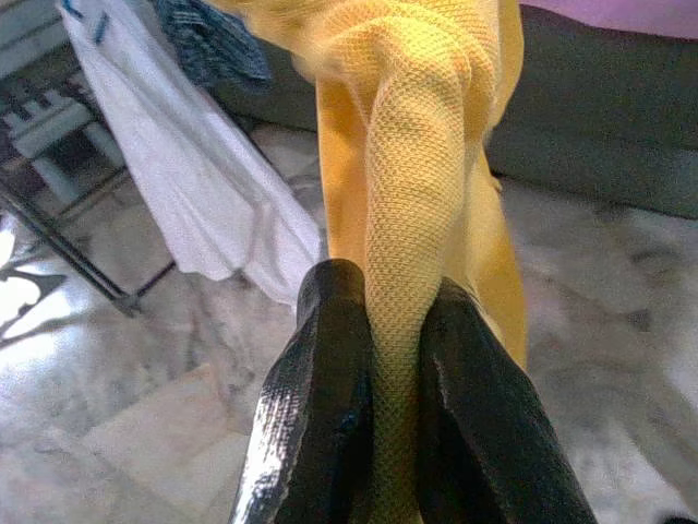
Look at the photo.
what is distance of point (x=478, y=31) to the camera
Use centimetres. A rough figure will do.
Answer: 7
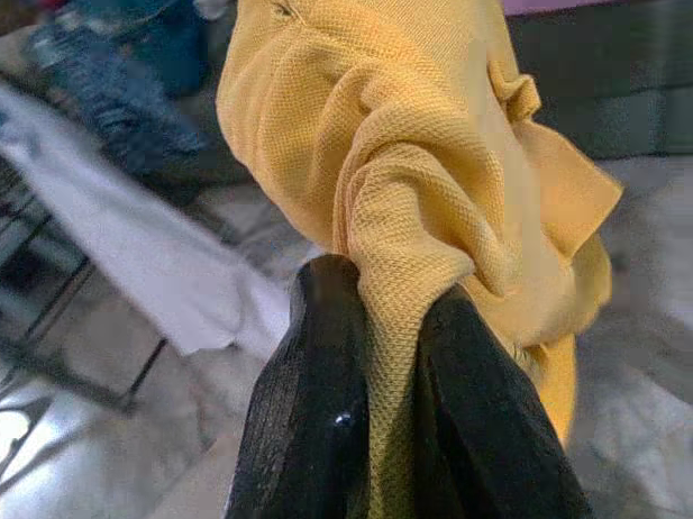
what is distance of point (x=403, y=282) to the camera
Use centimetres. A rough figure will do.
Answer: 7
